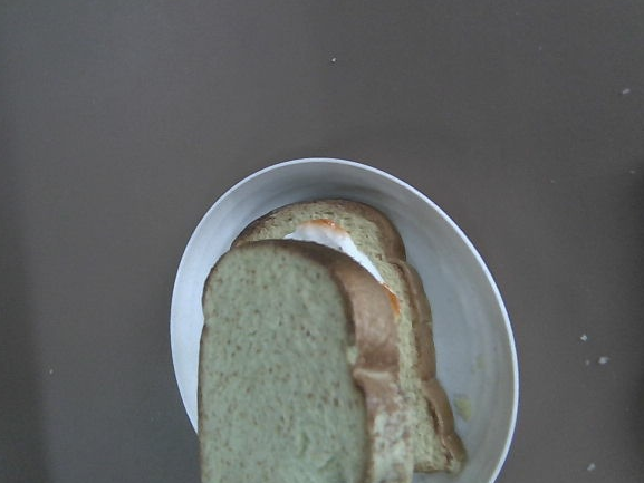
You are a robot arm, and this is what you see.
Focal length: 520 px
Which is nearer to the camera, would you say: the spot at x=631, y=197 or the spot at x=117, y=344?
That's the spot at x=631, y=197.
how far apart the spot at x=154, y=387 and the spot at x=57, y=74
Best guess: 253 millimetres.
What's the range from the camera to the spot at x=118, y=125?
Approximately 367 millimetres.
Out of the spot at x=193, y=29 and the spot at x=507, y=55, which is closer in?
the spot at x=507, y=55
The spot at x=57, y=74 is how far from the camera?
397 millimetres, roughly.
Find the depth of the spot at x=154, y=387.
It's roughly 370 millimetres from the lens.
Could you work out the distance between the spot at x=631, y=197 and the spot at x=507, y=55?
About 83 millimetres, straight-line.
